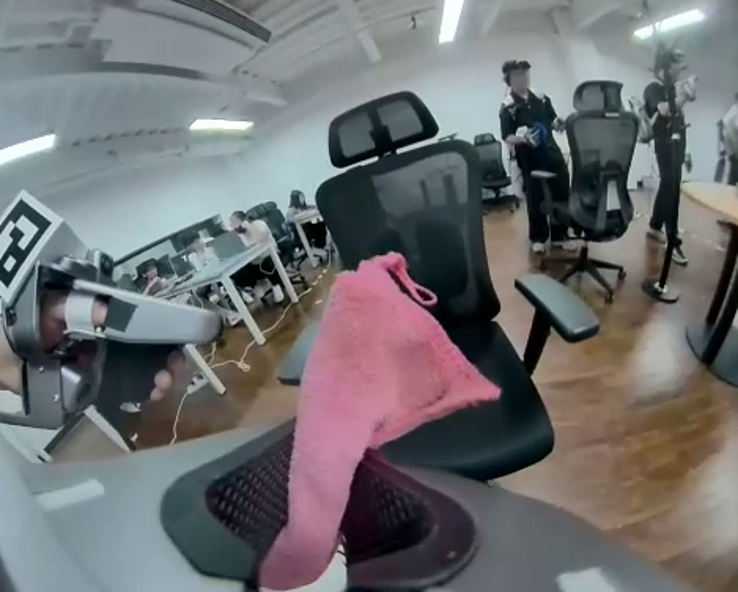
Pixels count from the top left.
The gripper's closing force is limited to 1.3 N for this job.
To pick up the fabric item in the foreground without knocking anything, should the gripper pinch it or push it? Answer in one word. Pinch
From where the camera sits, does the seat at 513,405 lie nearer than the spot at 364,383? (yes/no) No.
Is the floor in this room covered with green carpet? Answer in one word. No
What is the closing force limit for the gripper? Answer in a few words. 1.3 N
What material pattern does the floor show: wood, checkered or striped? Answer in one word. Wood
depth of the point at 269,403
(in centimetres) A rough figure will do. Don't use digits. One hundred twenty-four centimetres.
